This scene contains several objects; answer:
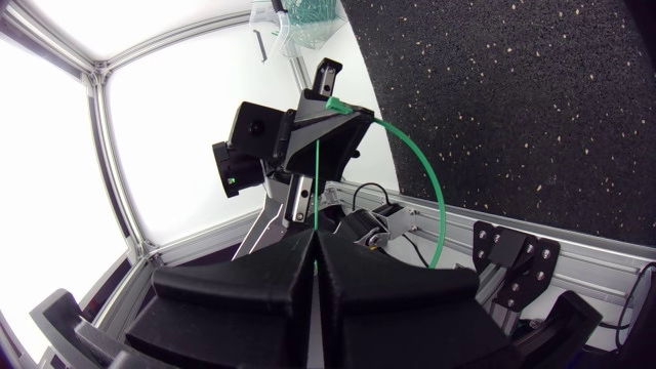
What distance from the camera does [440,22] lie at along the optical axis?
0.256 meters

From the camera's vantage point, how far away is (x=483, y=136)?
0.901 feet

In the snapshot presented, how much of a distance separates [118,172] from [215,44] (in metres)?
0.570

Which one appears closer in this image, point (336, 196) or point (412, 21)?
point (412, 21)

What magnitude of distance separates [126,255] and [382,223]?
76.6 cm

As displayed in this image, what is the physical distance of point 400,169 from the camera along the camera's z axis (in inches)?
19.39

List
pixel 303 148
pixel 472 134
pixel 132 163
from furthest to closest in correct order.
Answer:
pixel 132 163
pixel 472 134
pixel 303 148

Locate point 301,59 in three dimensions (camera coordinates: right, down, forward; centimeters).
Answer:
(-5.9, -40.7, 77.0)

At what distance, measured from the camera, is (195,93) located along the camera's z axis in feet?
2.241

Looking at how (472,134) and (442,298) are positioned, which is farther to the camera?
(472,134)

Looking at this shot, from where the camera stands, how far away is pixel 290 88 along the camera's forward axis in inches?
31.58

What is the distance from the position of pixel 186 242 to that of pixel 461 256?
798mm

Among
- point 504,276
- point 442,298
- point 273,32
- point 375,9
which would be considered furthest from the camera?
point 273,32

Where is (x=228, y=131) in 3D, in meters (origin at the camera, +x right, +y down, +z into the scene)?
(-0.305, -0.140, 0.740)

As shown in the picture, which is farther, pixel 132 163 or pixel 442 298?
pixel 132 163

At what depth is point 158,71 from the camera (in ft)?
2.036

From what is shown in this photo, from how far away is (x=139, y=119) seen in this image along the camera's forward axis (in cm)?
61.6

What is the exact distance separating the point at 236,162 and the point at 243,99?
22.64 inches

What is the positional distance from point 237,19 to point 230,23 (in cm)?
2.9

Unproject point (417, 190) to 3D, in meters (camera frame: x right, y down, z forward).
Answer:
(0.210, 0.036, 0.461)

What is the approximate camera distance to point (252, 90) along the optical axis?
75.5 centimetres

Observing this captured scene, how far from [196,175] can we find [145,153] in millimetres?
211

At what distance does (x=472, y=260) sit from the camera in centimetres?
37.1
